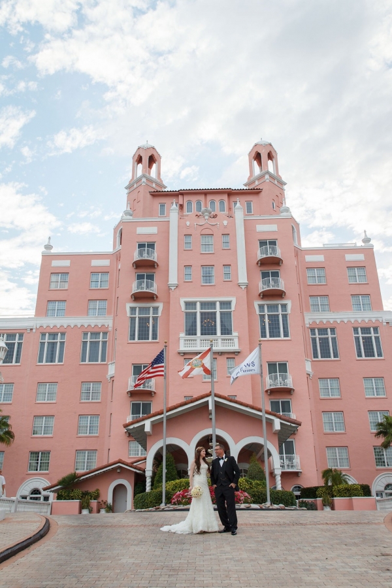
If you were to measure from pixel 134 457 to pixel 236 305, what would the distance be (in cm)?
1264

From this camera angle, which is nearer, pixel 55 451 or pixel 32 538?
pixel 32 538

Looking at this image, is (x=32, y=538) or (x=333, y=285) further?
(x=333, y=285)

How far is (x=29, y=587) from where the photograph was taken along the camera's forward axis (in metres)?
8.94

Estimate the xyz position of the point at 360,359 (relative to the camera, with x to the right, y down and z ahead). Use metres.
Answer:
(12.79, 5.06, 42.00)

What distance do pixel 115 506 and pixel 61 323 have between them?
1675 cm

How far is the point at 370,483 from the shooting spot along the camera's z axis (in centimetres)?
3856

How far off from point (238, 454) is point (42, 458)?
1724 centimetres

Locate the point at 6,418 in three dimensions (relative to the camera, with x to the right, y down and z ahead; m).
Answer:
(-13.67, 9.00, 39.00)

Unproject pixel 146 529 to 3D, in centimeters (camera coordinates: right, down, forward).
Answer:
(-136, 649, 1487)

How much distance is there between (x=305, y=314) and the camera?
4359 cm

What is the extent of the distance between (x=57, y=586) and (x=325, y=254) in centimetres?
4106

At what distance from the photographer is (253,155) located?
2121 inches

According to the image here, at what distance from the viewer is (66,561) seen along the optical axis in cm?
1086

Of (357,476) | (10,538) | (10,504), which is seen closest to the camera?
(10,538)

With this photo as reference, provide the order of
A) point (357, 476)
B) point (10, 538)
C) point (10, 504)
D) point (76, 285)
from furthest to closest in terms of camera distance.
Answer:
point (76, 285) → point (357, 476) → point (10, 504) → point (10, 538)

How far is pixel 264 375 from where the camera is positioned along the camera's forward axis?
3731 cm

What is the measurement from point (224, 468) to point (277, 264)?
28.9 meters

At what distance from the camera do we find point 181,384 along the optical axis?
36.6m

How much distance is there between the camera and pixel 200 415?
29.0 m

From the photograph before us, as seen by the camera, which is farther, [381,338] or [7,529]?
[381,338]

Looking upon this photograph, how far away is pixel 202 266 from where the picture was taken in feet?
133

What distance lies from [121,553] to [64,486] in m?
21.1
